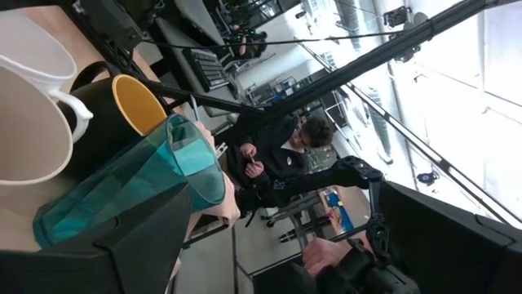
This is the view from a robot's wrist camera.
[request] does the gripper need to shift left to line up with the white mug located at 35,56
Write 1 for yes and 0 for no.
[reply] 1
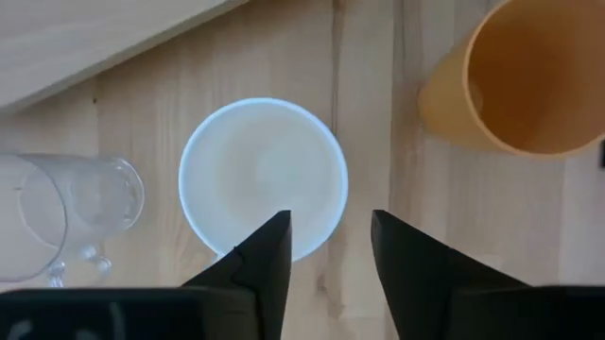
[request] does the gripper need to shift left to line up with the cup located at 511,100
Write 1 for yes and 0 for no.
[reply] 0
